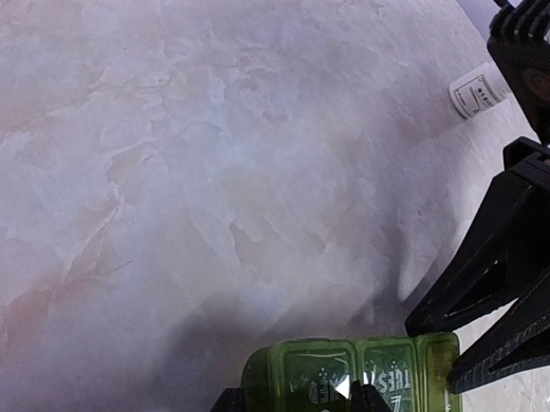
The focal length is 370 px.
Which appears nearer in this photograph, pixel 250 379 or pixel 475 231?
pixel 250 379

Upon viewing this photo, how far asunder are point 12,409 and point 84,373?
0.023m

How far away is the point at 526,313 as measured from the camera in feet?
0.324

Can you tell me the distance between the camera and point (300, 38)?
182mm

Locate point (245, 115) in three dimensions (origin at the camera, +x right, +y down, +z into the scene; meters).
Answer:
(-0.011, -0.035, 0.141)

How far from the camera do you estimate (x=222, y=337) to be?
0.106 m

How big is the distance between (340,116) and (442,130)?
0.352 ft

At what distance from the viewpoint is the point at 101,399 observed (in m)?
0.081

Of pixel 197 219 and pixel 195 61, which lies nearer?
pixel 197 219

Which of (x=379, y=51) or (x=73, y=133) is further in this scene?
(x=379, y=51)

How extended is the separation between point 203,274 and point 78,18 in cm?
10.4

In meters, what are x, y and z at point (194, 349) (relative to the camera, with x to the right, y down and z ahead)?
(-0.023, 0.041, 0.100)

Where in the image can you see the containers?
[389, 377]

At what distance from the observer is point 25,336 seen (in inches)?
2.98

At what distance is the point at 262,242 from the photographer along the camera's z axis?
0.414 ft

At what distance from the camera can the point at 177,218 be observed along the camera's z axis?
112 millimetres

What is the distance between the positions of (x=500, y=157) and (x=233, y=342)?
1.004 feet

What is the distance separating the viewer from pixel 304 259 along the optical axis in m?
0.133
